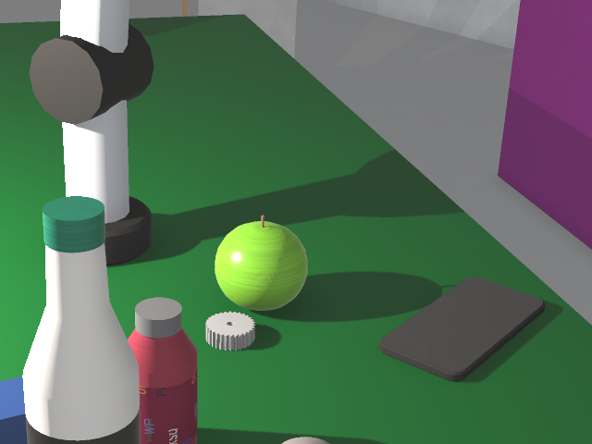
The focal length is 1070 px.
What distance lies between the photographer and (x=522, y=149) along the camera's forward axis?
2766mm

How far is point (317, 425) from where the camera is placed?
29.93 inches

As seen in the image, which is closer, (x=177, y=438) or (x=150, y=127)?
(x=177, y=438)

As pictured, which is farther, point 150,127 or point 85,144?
point 150,127

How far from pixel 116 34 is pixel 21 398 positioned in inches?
13.57

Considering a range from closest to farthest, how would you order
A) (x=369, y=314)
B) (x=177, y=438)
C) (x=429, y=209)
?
1. (x=177, y=438)
2. (x=369, y=314)
3. (x=429, y=209)

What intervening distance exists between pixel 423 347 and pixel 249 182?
37.9 cm

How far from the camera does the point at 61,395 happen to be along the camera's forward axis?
532 mm

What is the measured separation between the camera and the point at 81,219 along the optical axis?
20.05 inches

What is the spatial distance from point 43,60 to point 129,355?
0.428 meters

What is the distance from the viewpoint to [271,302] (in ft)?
2.884

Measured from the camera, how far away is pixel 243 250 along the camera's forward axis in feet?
2.856

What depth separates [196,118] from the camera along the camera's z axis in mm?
1350

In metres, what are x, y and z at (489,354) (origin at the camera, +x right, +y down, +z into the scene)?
(0.154, 0.105, 0.850)

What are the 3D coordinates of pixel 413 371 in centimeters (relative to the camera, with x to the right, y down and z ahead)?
(9.1, 11.6, 83.1)

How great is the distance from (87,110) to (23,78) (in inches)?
24.16

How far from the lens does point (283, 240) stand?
34.63 inches
